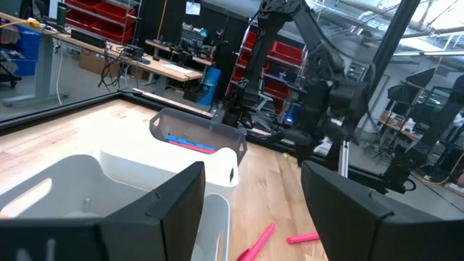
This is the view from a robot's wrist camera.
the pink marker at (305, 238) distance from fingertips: 34.0 cm.
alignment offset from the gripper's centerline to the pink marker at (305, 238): Right 10.9 cm; down 24.3 cm.
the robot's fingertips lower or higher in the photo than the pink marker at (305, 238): Higher.
